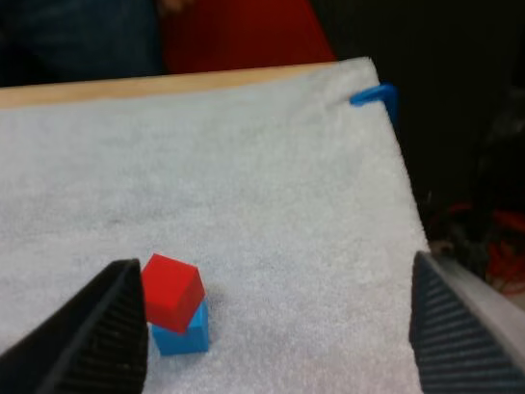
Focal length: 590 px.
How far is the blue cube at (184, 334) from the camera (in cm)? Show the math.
True size ≈ 4.4 cm
Edges: (158, 346), (207, 324)
Size in the image = √((207 - 158)² + (346 - 324)²) = 54 px
Distance = focal length × true size / size in the image = 590 × 4.4 / 54 = 48.1 cm
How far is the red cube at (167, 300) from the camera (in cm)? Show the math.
True size ≈ 5.0 cm
Edges: (159, 325), (180, 262)
Size in the image = √((180 - 159)² + (325 - 262)²) = 66 px
Distance = focal length × true size / size in the image = 590 × 5.0 / 66 = 44.7 cm
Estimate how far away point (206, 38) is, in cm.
103.9
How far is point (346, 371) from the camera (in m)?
0.461
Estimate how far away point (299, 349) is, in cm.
47.7
